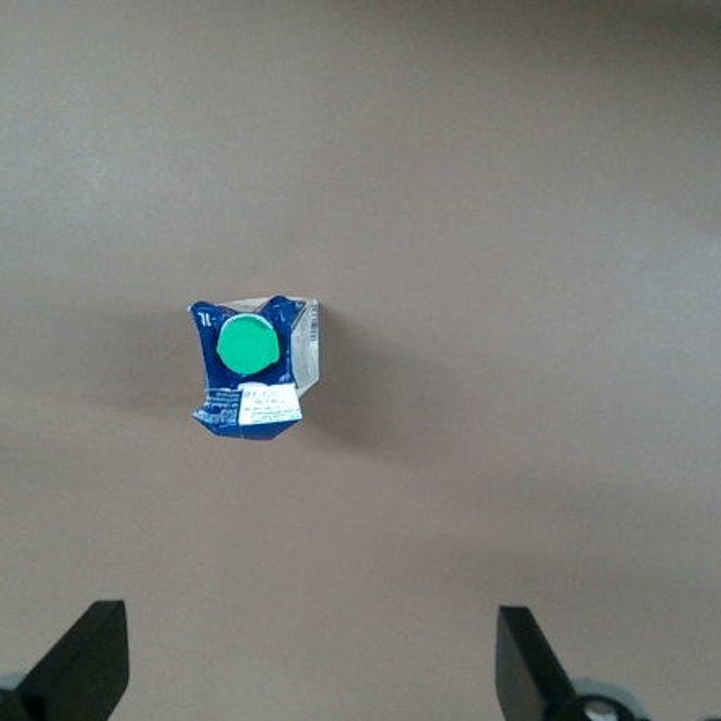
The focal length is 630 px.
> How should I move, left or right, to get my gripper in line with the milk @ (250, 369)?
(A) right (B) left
B
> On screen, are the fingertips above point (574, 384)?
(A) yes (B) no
B
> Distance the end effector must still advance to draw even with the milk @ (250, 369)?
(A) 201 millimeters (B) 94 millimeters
A
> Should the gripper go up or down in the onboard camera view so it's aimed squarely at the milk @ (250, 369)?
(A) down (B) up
B
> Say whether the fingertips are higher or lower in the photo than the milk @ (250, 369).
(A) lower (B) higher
A
